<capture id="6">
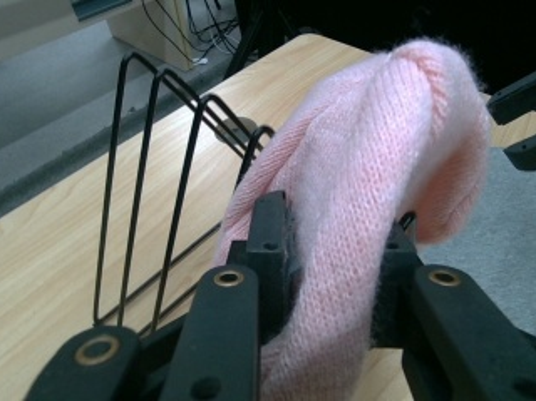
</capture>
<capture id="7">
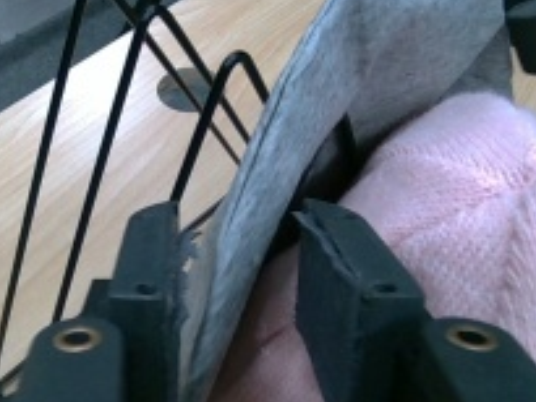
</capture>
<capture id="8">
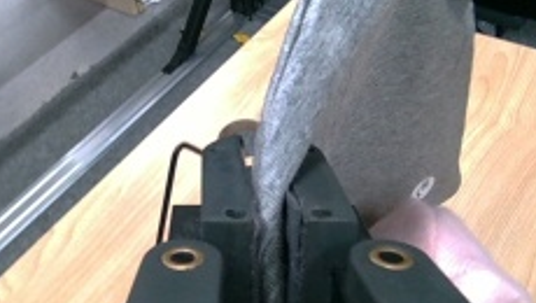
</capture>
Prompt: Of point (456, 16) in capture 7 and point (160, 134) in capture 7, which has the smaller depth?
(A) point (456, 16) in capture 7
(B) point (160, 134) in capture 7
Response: A

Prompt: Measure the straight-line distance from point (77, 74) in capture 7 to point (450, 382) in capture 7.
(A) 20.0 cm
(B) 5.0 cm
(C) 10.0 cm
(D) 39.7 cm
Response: D

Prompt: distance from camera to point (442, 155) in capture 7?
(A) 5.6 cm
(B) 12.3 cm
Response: B

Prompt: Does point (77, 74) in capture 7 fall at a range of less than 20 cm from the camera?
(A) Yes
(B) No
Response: B

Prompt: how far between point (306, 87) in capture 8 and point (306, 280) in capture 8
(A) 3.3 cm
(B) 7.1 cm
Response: A

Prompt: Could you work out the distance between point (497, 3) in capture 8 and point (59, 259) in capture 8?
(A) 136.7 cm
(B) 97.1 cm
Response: A

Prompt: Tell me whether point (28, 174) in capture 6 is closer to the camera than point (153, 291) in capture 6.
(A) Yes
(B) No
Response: B

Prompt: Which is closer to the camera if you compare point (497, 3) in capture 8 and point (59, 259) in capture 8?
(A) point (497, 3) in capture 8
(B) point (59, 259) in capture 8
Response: B

